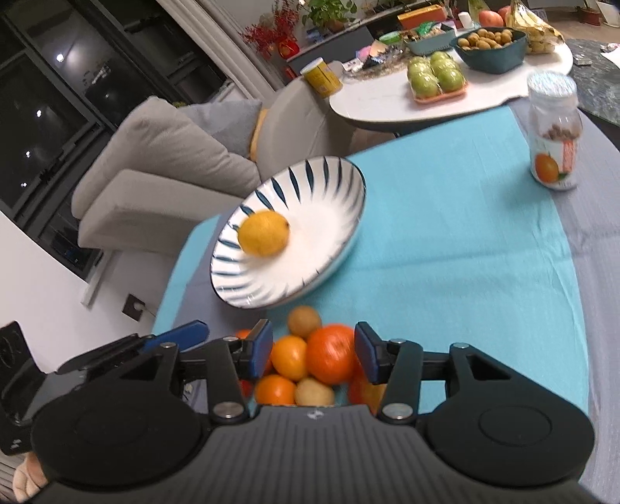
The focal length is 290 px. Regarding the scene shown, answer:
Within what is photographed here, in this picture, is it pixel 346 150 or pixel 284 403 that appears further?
pixel 346 150

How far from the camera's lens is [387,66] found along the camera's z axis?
71.0 centimetres

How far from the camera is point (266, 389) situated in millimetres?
178

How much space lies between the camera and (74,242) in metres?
0.849

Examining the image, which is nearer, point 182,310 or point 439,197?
point 439,197

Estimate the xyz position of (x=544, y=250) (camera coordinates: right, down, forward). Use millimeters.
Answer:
(156, -4, 148)

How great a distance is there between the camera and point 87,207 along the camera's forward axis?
618 mm

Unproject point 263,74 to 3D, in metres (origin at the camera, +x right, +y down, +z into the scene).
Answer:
(-0.399, -1.461, 1.950)

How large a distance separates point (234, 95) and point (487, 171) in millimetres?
2111

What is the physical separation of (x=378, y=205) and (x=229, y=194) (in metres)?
0.471

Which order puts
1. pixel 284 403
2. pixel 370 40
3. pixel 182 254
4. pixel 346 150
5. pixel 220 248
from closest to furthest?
pixel 284 403, pixel 220 248, pixel 182 254, pixel 346 150, pixel 370 40

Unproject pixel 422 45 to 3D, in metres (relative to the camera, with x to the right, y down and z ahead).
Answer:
(0.312, -0.602, 0.615)

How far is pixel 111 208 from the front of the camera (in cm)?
42.9

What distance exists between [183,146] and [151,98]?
13.3cm

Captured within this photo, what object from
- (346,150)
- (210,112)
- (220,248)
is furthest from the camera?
(346,150)

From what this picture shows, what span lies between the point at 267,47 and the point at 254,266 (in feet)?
7.476

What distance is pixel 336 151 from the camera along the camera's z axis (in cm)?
93.9

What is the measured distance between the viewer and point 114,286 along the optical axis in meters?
0.910

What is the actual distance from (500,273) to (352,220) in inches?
5.24

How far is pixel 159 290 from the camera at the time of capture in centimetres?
108.6

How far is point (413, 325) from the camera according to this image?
17.8 cm

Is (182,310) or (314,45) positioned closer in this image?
(182,310)

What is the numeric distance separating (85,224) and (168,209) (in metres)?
0.352
